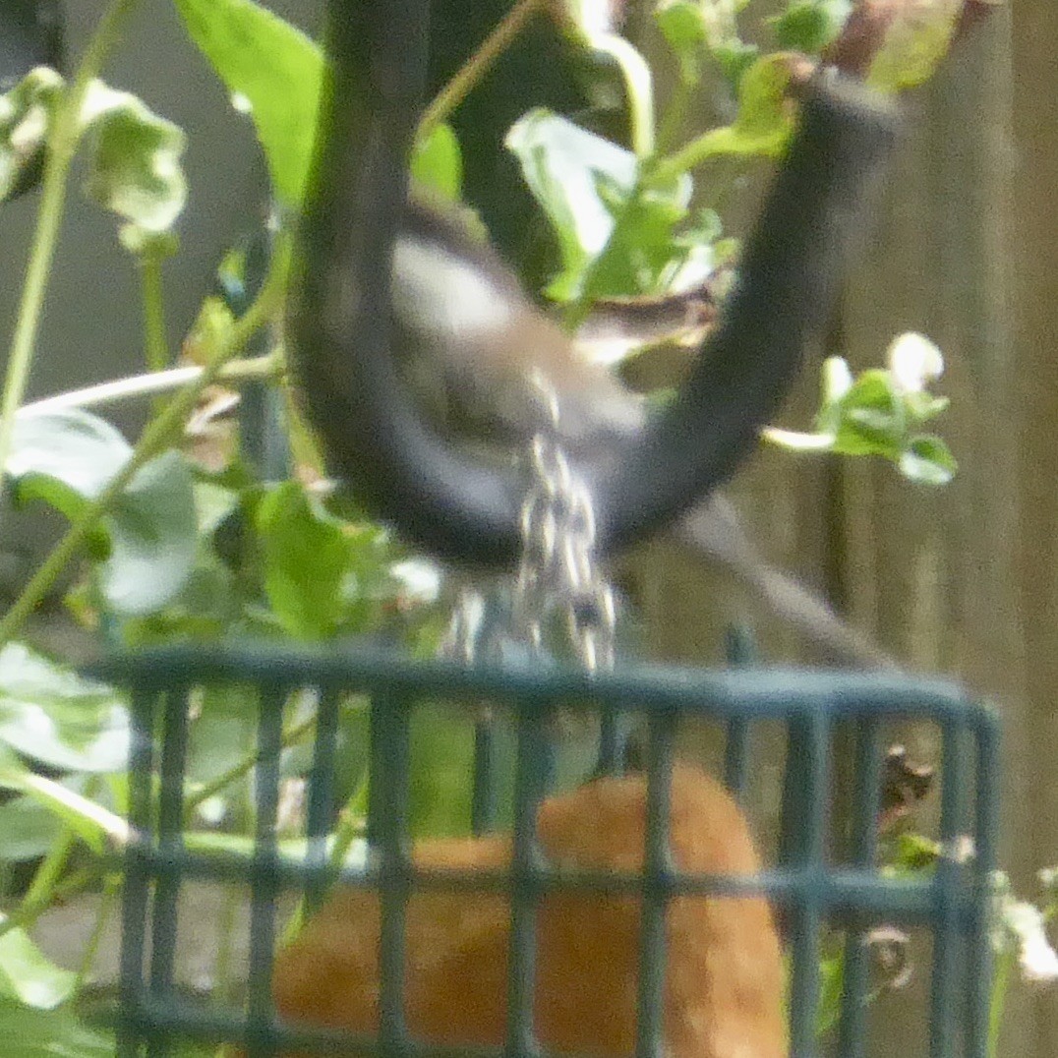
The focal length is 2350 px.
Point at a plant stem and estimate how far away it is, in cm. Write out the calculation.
Pixel: (158, 384)
Edge pixels: (19, 412), (281, 363)
Size in the image = √((281 − 19)² + (412 − 363)²) = 267 px
Physical size ≈ 4.6 cm
Distance from the camera = focal length × physical size / size in the image = 2350 × 4.6 / 267 = 40.5 cm
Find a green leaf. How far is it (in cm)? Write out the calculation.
Pixel: (134, 519)
Edge pixels: (33, 416), (182, 585)
Size in the image = √((182 − 33)² + (585 − 416)²) = 225 px
Physical size ≈ 3.8 cm
Distance from the camera = focal length × physical size / size in the image = 2350 × 3.8 / 225 = 39.7 cm
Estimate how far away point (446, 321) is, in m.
0.416
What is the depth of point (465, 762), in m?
0.401
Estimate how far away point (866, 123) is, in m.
0.300
